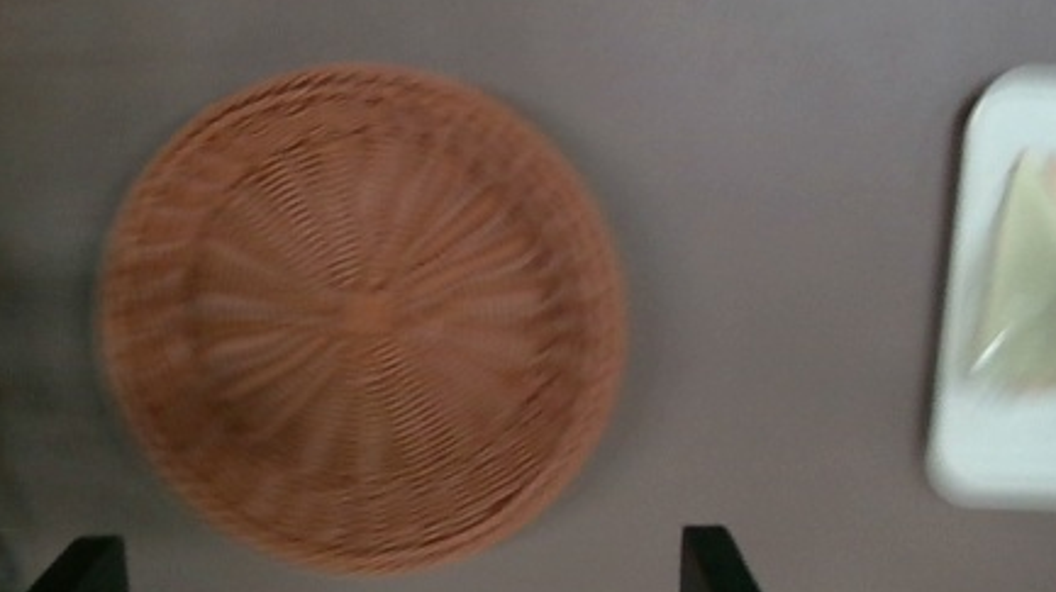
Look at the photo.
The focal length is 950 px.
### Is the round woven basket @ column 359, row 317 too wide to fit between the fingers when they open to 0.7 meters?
no

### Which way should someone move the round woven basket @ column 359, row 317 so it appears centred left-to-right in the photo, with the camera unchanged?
right

